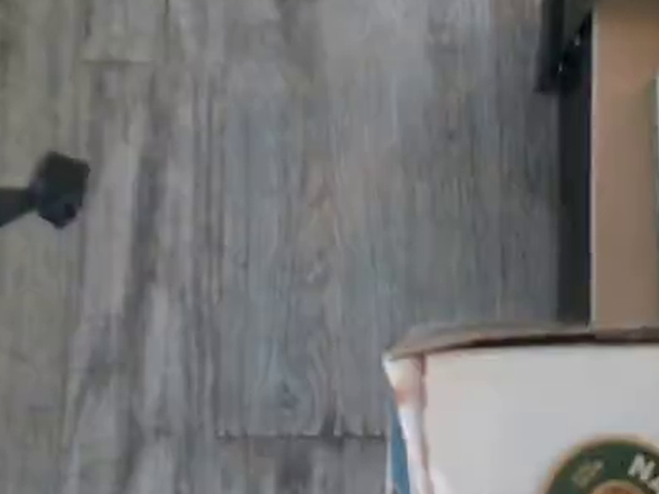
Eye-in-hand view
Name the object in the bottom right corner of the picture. a white cardboard box
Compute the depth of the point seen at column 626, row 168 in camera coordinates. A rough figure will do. 0.41 m, roughly.
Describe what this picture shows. A blurry view of a grey wood-look floor, with a white box bearing a round green logo at the lower right, a tan panel with a black edge above it, and a dark object at the left edge.
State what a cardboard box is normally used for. holding and carrying items
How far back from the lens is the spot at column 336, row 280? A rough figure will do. Somewhere near 0.48 m.
